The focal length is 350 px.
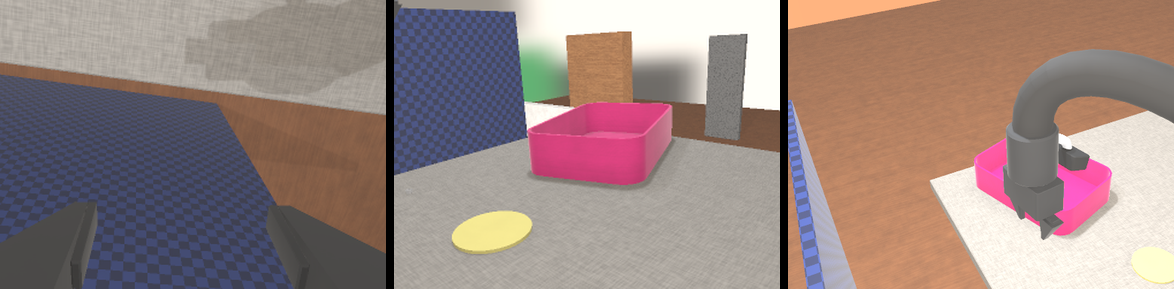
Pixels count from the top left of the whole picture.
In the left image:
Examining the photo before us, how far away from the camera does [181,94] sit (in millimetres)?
1148

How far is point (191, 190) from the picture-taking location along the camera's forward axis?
68.0cm

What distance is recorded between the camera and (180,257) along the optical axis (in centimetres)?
52.2

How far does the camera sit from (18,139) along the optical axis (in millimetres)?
708

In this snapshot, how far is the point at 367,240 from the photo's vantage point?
5.101ft

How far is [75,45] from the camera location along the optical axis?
311mm

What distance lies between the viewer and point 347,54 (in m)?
0.36

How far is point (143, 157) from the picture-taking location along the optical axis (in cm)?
75.4
